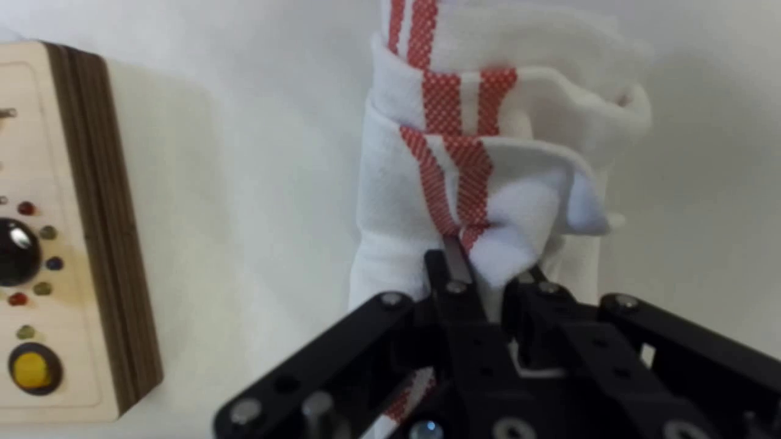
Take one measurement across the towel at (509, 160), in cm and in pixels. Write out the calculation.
Actual size ≈ 8.2 cm
Endpoints: (362, 148), (609, 169)
Size in pixels = √((609 − 362)² + (169 − 148)²) = 248 px
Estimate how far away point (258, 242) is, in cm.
19.4
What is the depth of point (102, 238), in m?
0.177
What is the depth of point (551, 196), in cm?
13.9
